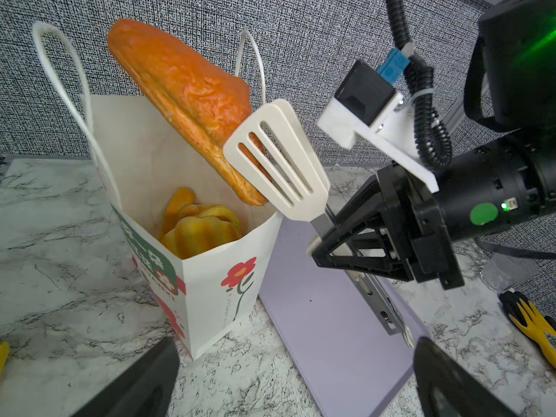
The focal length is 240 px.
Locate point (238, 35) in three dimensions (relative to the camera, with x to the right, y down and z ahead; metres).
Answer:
(-0.078, -0.325, 0.497)

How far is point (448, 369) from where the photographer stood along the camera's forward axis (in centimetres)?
7.0

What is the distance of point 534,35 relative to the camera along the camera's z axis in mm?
110

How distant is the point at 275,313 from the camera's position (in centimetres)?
42.0

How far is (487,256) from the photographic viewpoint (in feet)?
2.168

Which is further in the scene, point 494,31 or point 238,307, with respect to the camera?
point 238,307

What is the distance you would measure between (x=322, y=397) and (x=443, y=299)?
367mm

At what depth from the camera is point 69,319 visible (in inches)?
14.17

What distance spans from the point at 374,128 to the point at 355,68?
0.036m

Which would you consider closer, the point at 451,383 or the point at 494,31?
the point at 451,383

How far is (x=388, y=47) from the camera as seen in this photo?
23.40 inches

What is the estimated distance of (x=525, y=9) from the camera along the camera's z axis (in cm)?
10.9

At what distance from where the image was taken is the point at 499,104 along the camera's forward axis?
13.8cm

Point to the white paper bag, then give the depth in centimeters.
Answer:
(207, 291), 22.0 centimeters

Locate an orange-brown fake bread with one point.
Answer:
[183,91]

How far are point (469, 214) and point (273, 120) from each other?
0.143m

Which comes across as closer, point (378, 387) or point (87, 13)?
point (378, 387)

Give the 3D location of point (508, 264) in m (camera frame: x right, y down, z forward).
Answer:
(0.565, 0.128, 0.550)

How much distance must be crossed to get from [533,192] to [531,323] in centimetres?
61.8
